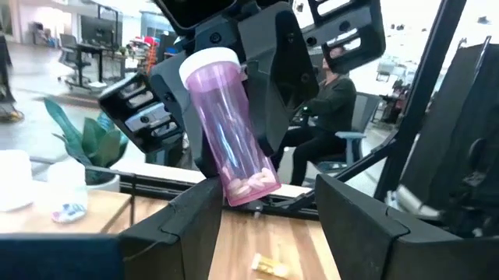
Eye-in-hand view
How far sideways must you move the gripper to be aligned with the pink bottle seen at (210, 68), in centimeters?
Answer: 2.7 cm left
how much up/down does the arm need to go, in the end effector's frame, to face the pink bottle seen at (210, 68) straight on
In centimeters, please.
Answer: 4.8 cm up
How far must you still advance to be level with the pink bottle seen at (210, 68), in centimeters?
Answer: 1.1 cm
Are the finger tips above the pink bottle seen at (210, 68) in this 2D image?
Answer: no
